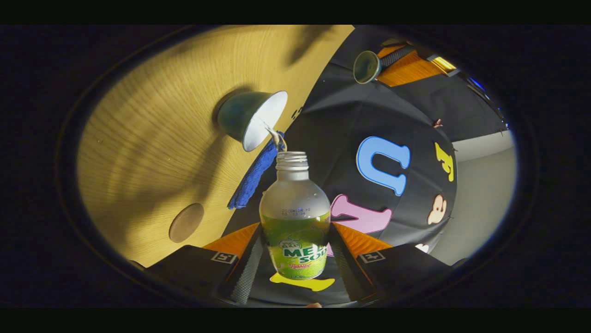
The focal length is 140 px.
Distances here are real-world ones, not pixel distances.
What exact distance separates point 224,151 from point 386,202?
65.3cm

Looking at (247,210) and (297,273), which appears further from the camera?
(247,210)

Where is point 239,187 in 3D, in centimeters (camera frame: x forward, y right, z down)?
(39.4, -16.7, 3.2)

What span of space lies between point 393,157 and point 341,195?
0.362 meters

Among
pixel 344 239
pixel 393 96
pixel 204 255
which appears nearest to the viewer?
pixel 204 255

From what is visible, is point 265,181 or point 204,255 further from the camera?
point 265,181

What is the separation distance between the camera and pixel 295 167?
11.7 centimetres

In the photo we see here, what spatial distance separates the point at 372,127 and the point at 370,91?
245 millimetres

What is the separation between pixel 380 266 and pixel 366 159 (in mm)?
603

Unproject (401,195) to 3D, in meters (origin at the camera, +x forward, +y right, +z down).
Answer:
(0.531, 0.525, 0.099)

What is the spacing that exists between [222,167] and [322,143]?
478 mm

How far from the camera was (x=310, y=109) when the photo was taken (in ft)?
2.186

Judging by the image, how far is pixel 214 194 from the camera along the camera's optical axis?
254 millimetres

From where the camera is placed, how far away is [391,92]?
44.3 centimetres

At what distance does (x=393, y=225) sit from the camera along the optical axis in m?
0.509

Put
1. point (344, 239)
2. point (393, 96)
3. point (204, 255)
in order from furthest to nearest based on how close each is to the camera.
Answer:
point (393, 96), point (344, 239), point (204, 255)

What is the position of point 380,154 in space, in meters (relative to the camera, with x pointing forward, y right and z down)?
(0.570, 0.408, -0.125)

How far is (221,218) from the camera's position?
14.79 inches

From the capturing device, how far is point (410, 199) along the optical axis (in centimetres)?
52.8

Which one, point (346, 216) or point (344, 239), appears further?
point (346, 216)

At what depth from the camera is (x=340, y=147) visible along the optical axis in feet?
1.961

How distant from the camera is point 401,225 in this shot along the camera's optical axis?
50.9cm

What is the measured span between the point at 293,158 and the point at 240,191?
329 millimetres
